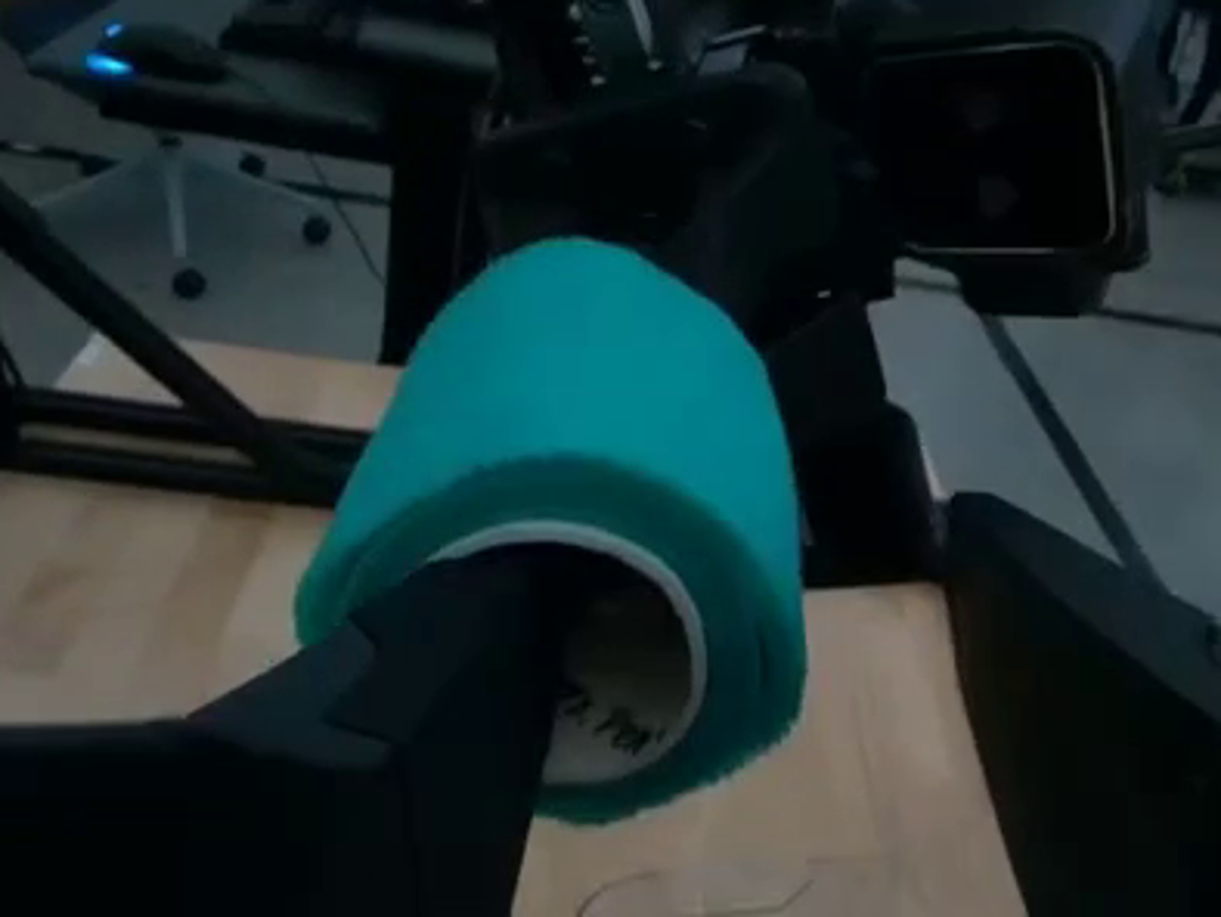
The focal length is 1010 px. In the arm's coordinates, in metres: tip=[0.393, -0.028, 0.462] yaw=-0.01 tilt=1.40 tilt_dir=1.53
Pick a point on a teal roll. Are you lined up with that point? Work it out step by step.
Teal roll: at (581, 435)
Where the gripper would land if lowered straight down: (736, 534)
Offset right in the image: about -0.019 m
Offset up in the image: about -0.009 m, after correcting for the viewing angle (in raw pixels, the point is above the landing spot)
Image right, in the arm's axes = (cos(yaw), sin(yaw)) = (cos(-0.01), sin(-0.01)) = (1.000, -0.010)
Image up, in the arm's axes = (-sin(yaw), cos(yaw)) = (0.010, 1.000)
Move = offset right * image right + offset up * image up = -0.019 * (1.000, -0.010) + (-0.009) * (0.010, 1.000) = (-0.019, -0.009) m
New position = tip + move = (0.393, -0.028) + (-0.019, -0.009) = (0.374, -0.037) m
Length of the move = sqrt((-0.019)^2 + (-0.009)^2) = 0.021 m
Lined up (within 0.02 m)? 0.021 >= 0.02, so no
